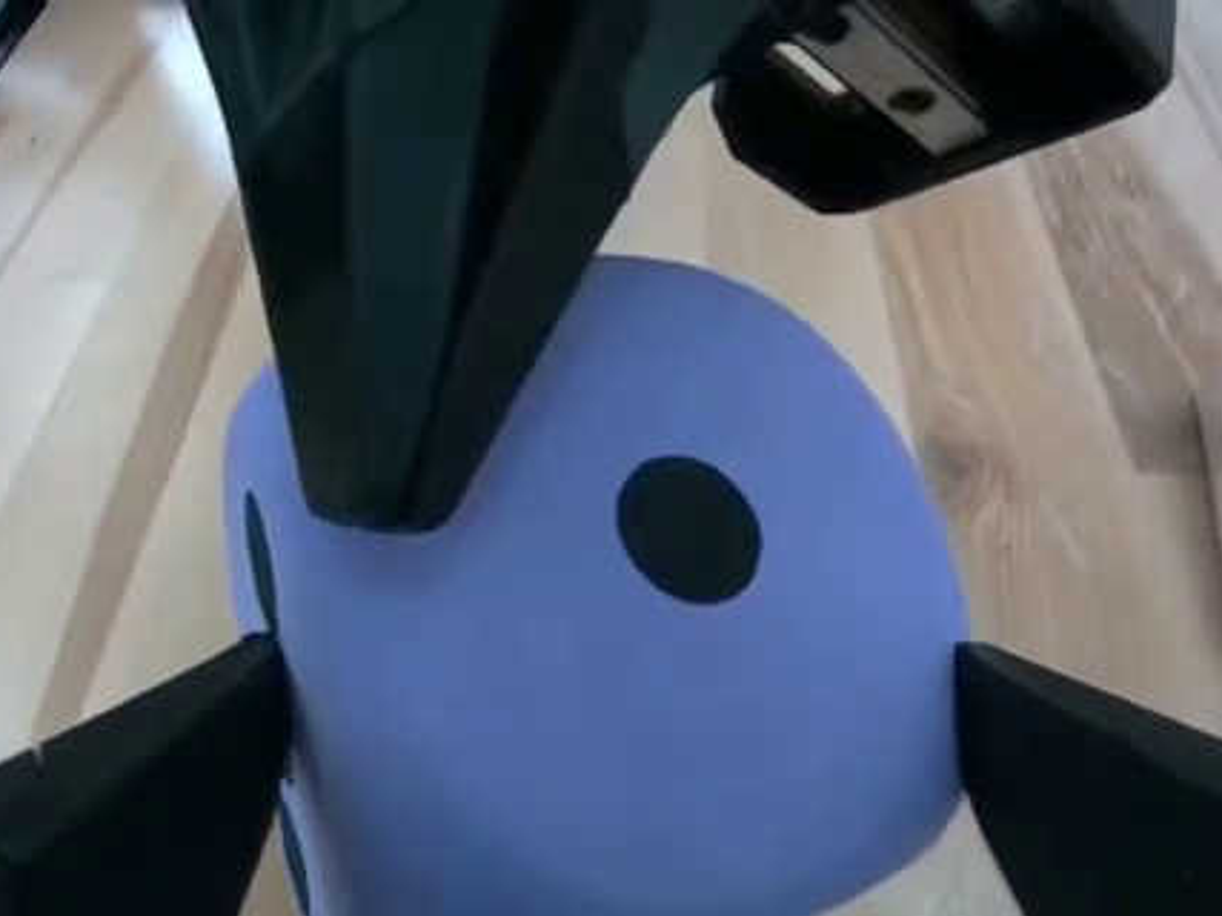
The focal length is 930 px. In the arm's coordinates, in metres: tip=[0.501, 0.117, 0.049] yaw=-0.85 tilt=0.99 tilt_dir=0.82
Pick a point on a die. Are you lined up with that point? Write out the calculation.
Die: at (619, 659)
Going straight down, the gripper lands at: (625, 677)
Offset right in the picture ~ 0.000 m
Offset up in the picture ~ -0.006 m
Picture right, in the arm's axes = (cos(yaw), sin(yaw)) = (cos(-0.85), sin(-0.85)) = (0.660, -0.751)
Picture up, in the arm's axes = (-sin(yaw), cos(yaw)) = (0.751, 0.660)
Move = offset right * picture right + offset up * picture up = 0.000 * (0.660, -0.751) + (-0.006) * (0.751, 0.660) = (-0.005, -0.004) m
Target = tip + move = (0.501, 0.117) + (-0.005, -0.004) = (0.496, 0.113) m
Distance to move = sqrt((-0.005)**2 + (-0.004)**2) = 0.006 m
Lined up (within 0.02 m)? 0.006 < 0.02, so yes
